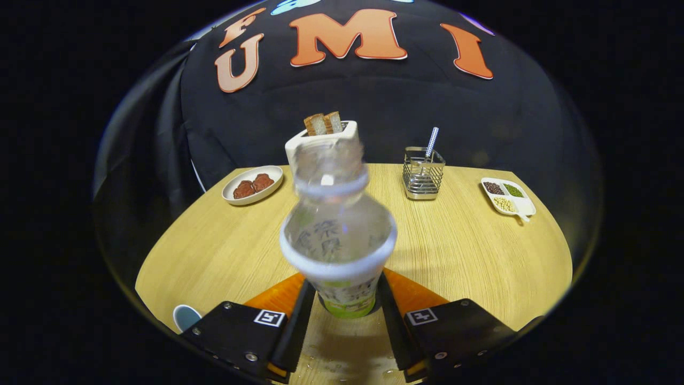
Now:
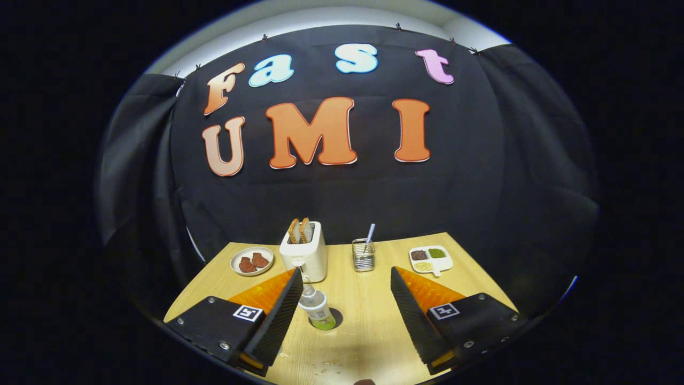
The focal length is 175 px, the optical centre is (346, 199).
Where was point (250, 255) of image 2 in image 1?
[252, 178]
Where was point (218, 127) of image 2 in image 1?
[232, 50]
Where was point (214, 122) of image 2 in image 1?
[229, 48]
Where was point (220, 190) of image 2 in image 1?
[230, 108]
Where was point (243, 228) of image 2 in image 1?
[255, 150]
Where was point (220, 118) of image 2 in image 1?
[235, 44]
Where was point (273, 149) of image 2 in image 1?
[296, 50]
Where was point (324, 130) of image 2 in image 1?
[362, 29]
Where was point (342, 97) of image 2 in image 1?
[381, 9]
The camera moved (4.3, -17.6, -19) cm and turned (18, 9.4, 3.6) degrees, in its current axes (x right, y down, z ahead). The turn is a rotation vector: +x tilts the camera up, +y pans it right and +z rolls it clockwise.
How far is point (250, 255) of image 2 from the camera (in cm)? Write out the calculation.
Same point in image 1: (252, 178)
Lens distortion: too large to triangulate
Depth by eye ~ 61.7 cm
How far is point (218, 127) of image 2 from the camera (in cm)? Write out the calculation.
Same point in image 1: (232, 50)
Lens distortion: too large to triangulate
Depth by eye ~ 59.8 cm
